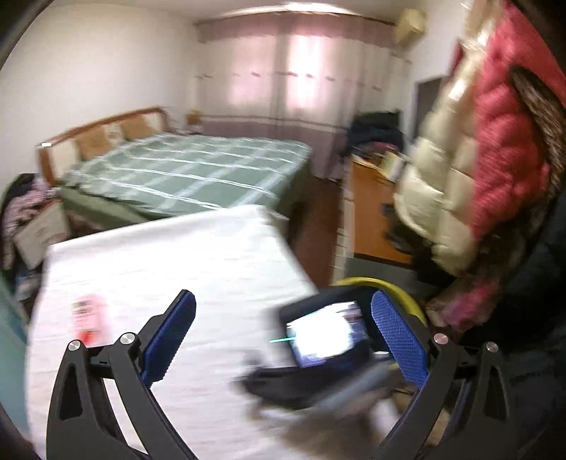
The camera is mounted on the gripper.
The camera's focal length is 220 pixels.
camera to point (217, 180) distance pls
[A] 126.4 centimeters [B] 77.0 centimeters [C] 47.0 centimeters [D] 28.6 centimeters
[A] 126.4 centimeters
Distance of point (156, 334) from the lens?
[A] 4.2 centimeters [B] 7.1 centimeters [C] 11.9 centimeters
[B] 7.1 centimeters
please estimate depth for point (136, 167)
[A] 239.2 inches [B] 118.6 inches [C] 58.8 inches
[C] 58.8 inches
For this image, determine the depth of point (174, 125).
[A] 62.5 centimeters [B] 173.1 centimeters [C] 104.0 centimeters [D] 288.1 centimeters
[D] 288.1 centimeters
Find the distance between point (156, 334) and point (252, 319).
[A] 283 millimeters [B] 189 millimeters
[A] 283 millimeters
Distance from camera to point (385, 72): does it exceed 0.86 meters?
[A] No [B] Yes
[B] Yes
